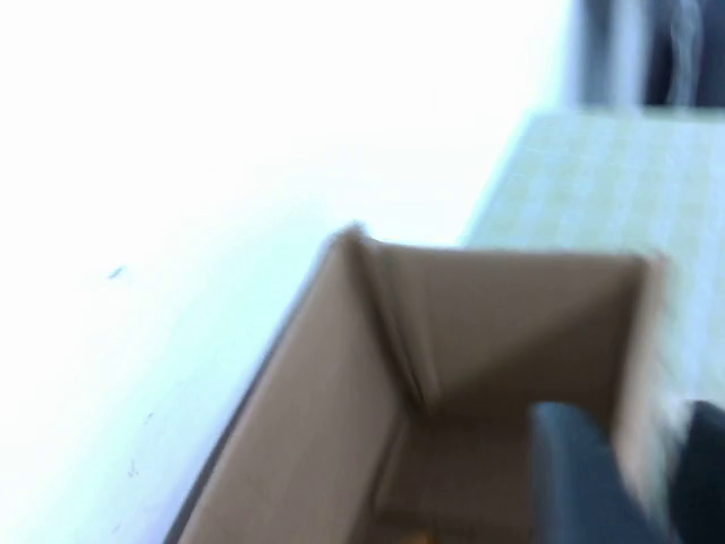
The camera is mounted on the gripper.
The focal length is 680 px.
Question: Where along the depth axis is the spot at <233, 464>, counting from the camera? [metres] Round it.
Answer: 0.36 m.

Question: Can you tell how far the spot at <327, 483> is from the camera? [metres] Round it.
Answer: 0.44 m.

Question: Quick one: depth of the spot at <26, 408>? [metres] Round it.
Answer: 0.28 m.

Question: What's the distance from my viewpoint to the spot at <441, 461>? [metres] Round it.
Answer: 0.50 m.

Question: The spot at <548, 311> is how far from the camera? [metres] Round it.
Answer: 0.44 m.

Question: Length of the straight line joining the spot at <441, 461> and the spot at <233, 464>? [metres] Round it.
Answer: 0.19 m.

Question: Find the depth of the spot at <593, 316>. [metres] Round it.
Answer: 0.43 m.

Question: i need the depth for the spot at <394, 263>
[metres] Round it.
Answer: 0.45 m.

